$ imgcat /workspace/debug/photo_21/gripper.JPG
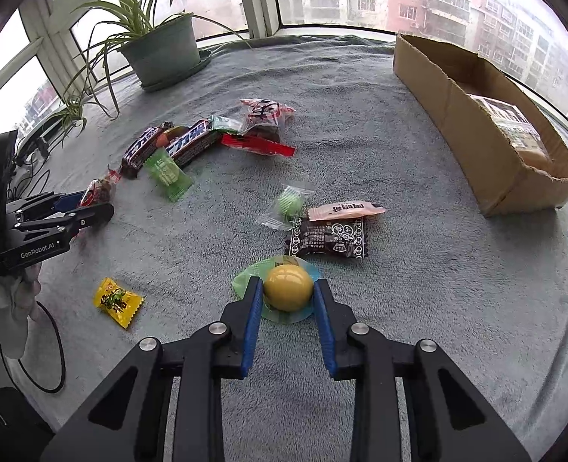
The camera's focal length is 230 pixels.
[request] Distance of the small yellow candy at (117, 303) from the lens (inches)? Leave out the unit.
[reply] 5.2
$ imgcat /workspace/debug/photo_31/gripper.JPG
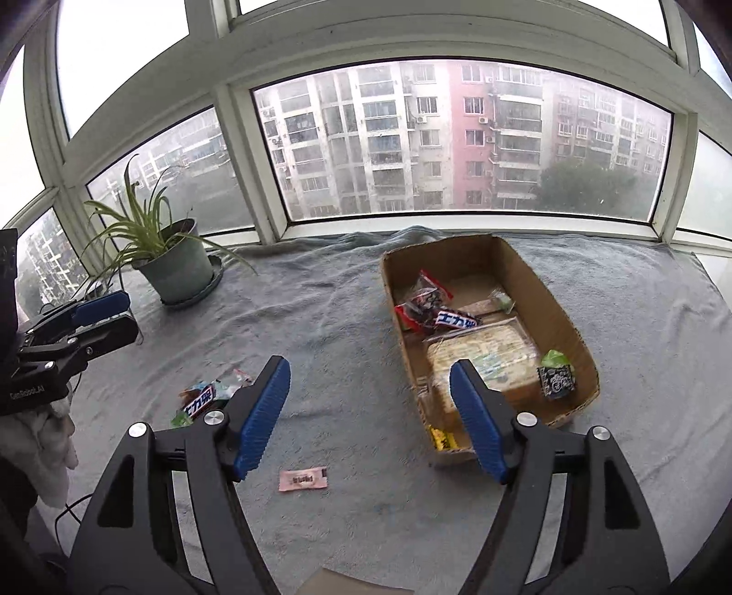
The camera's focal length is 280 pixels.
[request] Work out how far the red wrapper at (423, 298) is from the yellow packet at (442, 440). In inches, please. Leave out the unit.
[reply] 6.4
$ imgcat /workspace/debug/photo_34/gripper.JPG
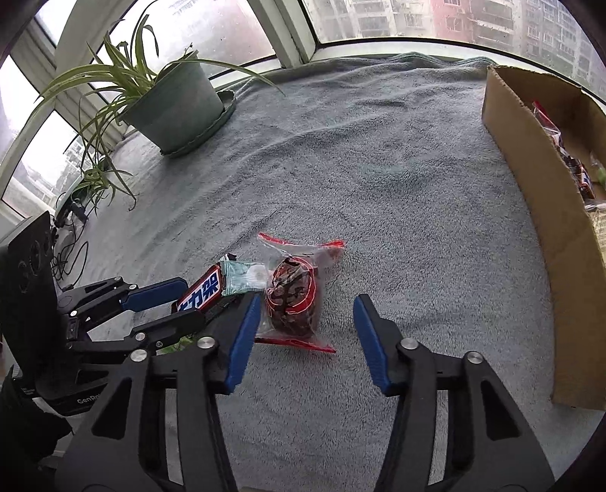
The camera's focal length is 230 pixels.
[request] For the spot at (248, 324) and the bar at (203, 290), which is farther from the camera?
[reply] bar at (203, 290)
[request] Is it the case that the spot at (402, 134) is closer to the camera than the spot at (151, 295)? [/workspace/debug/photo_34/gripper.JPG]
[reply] no
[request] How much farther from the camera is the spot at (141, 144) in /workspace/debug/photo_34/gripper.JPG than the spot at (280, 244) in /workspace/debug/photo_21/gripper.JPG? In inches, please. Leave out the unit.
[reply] 11.4
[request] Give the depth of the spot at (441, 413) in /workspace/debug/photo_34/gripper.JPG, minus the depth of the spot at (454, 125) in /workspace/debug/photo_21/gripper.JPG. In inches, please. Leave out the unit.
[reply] -2.4
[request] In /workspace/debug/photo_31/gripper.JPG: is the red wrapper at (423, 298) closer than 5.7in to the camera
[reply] no
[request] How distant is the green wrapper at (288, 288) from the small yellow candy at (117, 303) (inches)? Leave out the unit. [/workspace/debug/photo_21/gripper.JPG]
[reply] 5.1
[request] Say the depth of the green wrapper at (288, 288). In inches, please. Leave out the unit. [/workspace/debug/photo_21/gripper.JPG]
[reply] 4.4
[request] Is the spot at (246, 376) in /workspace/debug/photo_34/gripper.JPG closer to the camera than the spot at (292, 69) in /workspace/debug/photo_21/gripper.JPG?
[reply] yes
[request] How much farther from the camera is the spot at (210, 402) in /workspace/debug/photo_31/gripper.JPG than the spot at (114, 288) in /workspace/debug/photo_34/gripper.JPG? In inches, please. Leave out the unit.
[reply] 4.9
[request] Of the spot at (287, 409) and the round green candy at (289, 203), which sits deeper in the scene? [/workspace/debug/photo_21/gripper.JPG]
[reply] round green candy at (289, 203)
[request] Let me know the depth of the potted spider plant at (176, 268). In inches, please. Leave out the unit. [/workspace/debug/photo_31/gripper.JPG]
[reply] 15.6
